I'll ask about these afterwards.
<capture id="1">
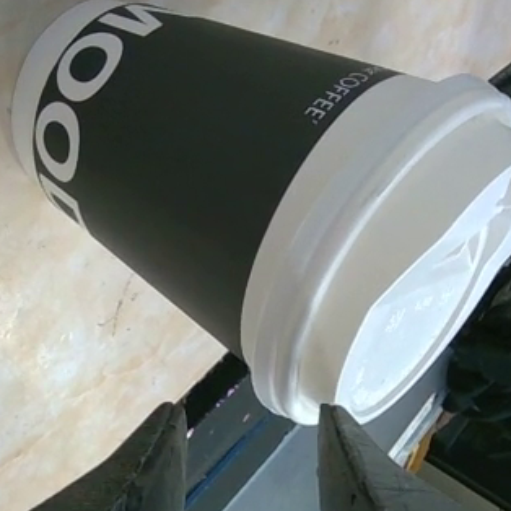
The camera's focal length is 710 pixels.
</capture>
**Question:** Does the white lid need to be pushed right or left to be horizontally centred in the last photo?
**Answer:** left

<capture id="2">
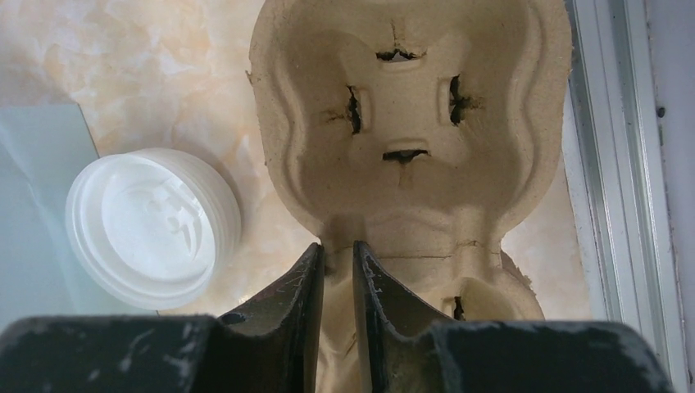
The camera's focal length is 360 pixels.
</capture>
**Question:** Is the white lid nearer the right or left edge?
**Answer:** left

